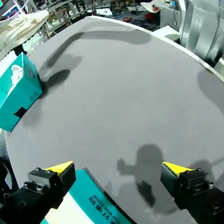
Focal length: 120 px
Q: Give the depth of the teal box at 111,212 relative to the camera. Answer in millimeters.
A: That's 216 mm.
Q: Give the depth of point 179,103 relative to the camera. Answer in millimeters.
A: That's 342 mm.
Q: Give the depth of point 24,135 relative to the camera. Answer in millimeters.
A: That's 433 mm.
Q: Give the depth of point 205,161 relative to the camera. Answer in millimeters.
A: That's 250 mm.
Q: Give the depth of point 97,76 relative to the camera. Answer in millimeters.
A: That's 457 mm.
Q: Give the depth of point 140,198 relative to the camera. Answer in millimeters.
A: That's 258 mm.
